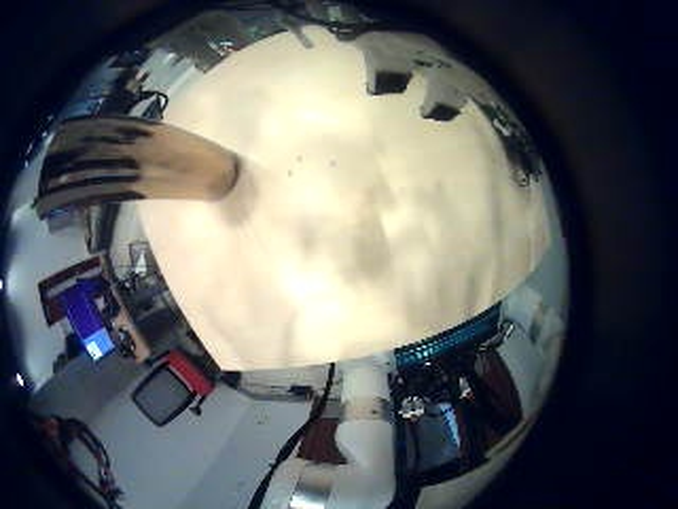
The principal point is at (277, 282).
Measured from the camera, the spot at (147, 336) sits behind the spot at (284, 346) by 1.27 meters.
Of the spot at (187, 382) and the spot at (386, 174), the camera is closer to the spot at (386, 174).
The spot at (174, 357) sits 1.24 meters from the camera.
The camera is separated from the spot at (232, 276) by 0.32 meters.
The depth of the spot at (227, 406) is 1.60 meters.
